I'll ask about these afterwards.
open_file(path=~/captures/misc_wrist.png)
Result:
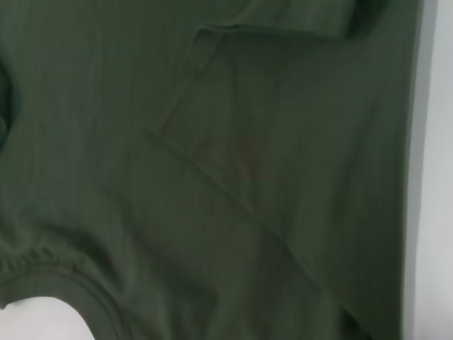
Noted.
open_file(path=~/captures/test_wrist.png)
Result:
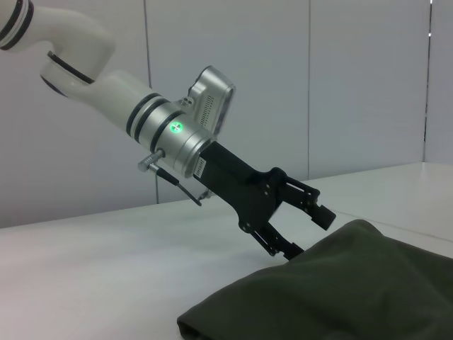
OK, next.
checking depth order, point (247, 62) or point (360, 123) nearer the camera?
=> Point (247, 62).
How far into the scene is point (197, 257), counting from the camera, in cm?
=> Approximately 54.0 cm.
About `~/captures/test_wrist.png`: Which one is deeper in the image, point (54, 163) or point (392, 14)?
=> Point (392, 14).
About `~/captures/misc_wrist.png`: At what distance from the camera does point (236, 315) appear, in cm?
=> Approximately 24.5 cm.
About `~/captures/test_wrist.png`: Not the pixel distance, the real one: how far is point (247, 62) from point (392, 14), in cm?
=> Approximately 45.9 cm.
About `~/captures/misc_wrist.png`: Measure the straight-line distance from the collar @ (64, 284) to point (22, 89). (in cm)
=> Approximately 20.0 cm.
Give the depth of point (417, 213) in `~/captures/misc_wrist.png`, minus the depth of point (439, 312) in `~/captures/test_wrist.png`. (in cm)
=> -16.4 cm.
